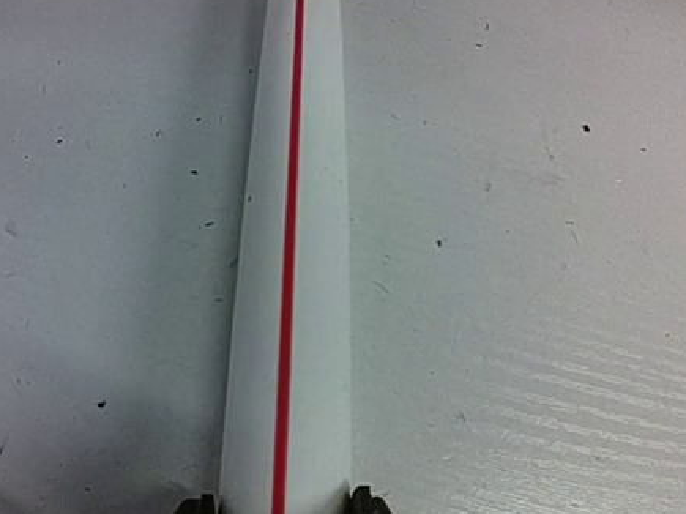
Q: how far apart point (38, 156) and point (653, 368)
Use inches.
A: 7.2 in
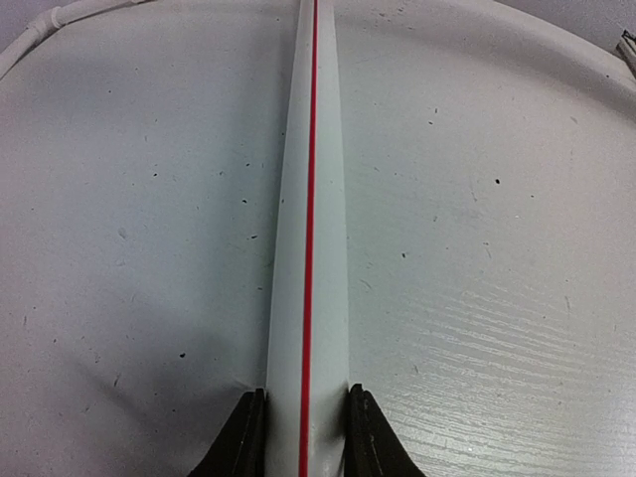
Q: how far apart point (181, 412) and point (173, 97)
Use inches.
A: 6.6 in
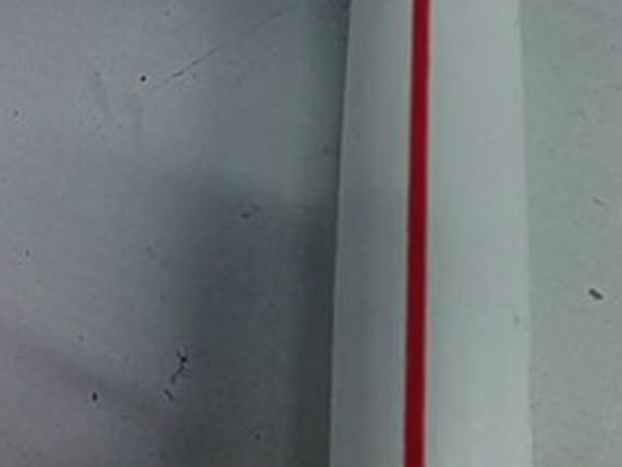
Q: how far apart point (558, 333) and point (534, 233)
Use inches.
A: 0.6 in
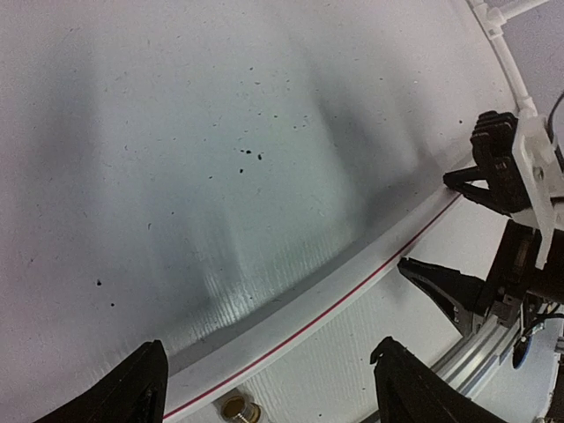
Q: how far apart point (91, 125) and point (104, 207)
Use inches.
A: 2.1 in
